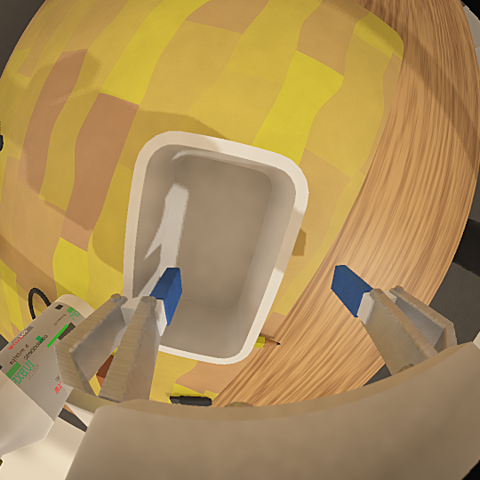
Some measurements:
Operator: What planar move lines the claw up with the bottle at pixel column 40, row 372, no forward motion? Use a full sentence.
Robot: Pointing the fingers straight at the bottle at pixel column 40, row 372 calls for a shift of 141 millimetres to the left and 51 millimetres down.
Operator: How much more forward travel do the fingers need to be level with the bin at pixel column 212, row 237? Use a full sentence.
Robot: For the fingertips to be even with the bin at pixel column 212, row 237, the arm must advance 22 millimetres.
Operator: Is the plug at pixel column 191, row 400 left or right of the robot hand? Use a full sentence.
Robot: With respect to the fingers, the plug at pixel column 191, row 400 is located on the left.
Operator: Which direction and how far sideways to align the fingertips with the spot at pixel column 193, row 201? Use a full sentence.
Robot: Seen from the wrist camera, the spot at pixel column 193, row 201 is offset from the fingertips by 40 millimetres to the left.
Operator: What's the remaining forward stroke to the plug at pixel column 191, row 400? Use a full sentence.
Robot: Only counting the approach direction, the plug at pixel column 191, row 400 is forward of the fingertip plane by 20 millimetres.
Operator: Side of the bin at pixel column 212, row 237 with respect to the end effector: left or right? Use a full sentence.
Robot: In this image, the bin at pixel column 212, row 237 sits on the gripper's left.
